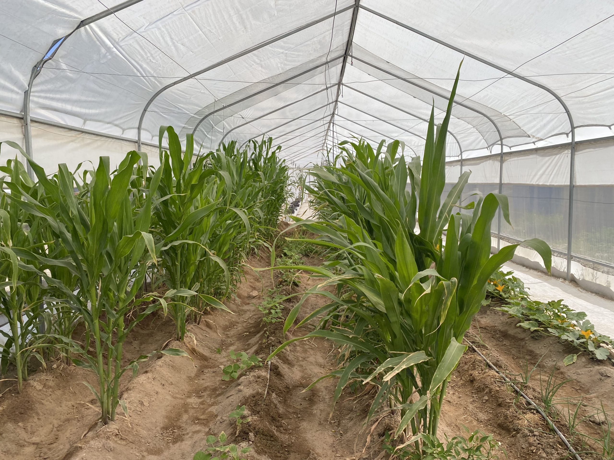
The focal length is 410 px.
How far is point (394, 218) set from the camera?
3.62 feet

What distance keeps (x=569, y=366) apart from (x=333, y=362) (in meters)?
1.17

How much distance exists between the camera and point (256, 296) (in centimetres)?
318

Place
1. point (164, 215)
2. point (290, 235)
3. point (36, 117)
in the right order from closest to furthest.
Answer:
point (164, 215), point (36, 117), point (290, 235)

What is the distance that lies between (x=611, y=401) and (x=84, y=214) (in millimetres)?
2095

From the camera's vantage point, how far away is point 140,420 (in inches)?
56.9

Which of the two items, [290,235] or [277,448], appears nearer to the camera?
[277,448]

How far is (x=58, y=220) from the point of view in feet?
4.04

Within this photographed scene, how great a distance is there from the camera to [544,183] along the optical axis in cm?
453

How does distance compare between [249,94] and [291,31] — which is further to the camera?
[249,94]

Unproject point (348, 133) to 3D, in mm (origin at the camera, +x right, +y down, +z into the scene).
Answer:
(1126, -2642, 11352)

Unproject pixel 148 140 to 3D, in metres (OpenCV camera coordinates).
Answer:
(-1.57, -0.89, 4.11)

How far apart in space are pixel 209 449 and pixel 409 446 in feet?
1.84

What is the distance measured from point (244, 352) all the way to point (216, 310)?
0.81m

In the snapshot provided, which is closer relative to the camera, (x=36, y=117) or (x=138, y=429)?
(x=138, y=429)

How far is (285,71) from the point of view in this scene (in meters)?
5.16

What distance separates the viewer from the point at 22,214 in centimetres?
150

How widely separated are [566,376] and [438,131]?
1555 millimetres

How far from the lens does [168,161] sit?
68.8 inches

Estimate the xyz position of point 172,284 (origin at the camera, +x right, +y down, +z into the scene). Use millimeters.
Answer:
(-659, 266, 2025)

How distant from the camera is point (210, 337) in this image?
7.70 feet

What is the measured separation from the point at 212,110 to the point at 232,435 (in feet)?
15.0

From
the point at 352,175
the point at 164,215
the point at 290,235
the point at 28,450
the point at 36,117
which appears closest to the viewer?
the point at 352,175
